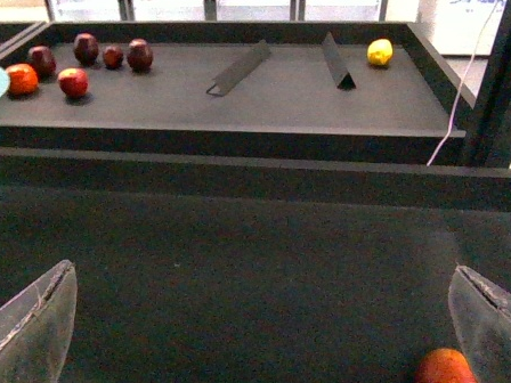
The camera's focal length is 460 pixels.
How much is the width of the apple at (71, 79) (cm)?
6.9
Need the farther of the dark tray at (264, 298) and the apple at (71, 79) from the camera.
apple
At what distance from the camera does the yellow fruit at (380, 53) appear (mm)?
1283
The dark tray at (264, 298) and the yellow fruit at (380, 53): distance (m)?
0.926
